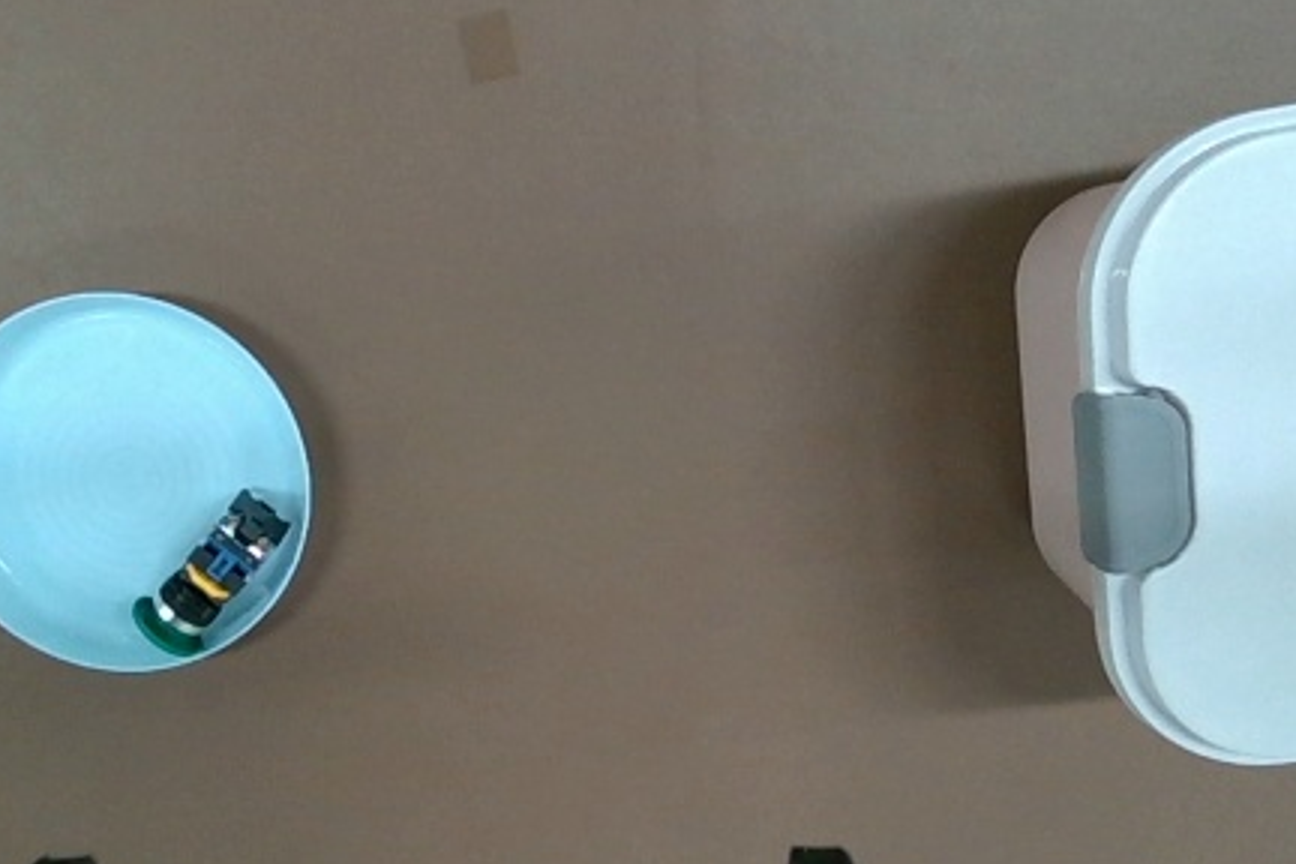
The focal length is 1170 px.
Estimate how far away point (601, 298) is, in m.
0.55
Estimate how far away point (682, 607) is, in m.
0.58
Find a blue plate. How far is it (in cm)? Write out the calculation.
Position in the image: (106, 421)
Edges: (118, 295), (118, 670)
Size in the image = 670 - 295 = 375 px
Real size: about 18.3 cm
Distance from the camera = focal length * real size / size in the image = 1170 * 18.3 / 375 = 57.1 cm
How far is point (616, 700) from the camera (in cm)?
58.5
